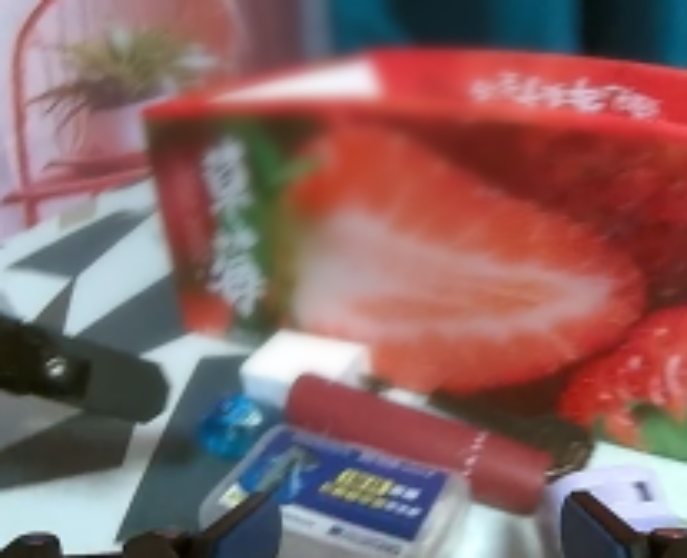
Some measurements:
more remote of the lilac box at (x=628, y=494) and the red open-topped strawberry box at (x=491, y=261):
red open-topped strawberry box
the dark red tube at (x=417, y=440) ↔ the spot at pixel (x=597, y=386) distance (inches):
2.9
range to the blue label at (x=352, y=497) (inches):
7.1
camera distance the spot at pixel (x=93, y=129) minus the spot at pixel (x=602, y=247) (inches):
30.4
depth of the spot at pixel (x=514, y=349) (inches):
9.0
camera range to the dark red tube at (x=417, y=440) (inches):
8.0
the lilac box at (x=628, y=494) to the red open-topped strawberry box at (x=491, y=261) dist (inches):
3.8
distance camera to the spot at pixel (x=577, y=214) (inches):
7.6
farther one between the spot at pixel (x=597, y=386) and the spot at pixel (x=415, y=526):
spot at pixel (x=597, y=386)
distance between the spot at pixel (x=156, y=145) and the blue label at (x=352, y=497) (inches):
8.0
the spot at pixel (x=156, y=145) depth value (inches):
11.6
